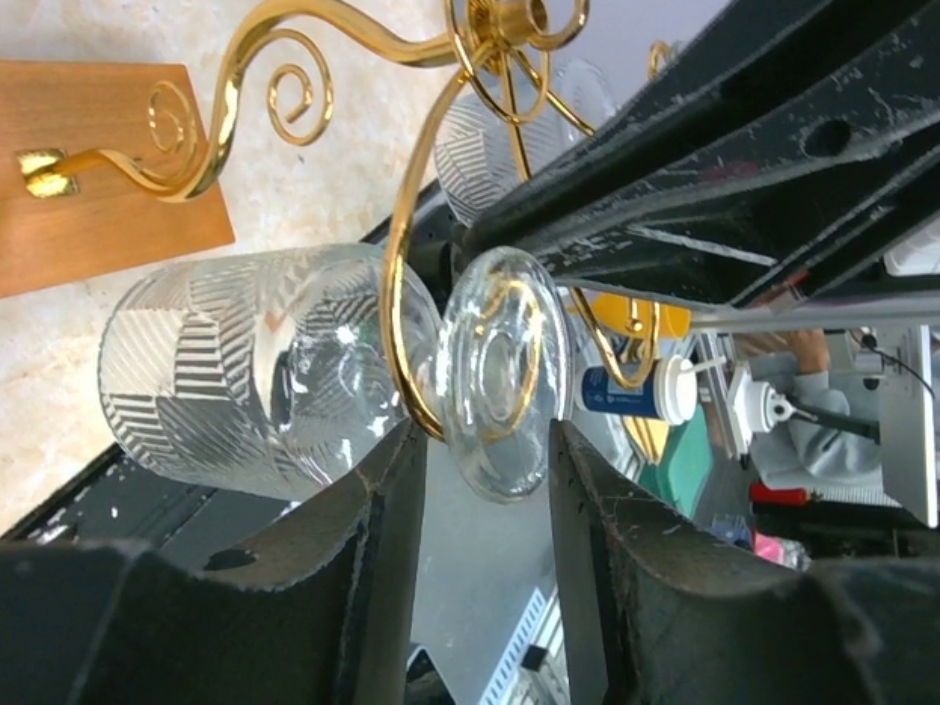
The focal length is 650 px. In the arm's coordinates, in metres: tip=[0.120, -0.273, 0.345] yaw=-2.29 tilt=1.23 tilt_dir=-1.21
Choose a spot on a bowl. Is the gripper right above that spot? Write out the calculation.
Bowl: at (257, 366)
Spot straight below the gripper: (484, 427)
Gap right in the image ≈ -0.037 m
Gap up in the image ≈ 0.012 m
Image right, in the arm's axes = (cos(yaw), sin(yaw)) = (cos(-2.29), sin(-2.29)) = (-0.659, -0.752)
Image up, in the arm's axes = (-sin(yaw), cos(yaw)) = (0.752, -0.659)
Move = gap right × image right + gap up × image up = -0.037 × (-0.659, -0.752) + 0.012 × (0.752, -0.659) = (0.033, 0.020) m
Goal = tip + move = (0.120, -0.273) + (0.033, 0.020) = (0.153, -0.253) m
Distance to move = √(0.033² + 0.020²) = 0.039 m
Lined up (within 0.02 m)? 0.039 ≥ 0.02, so no
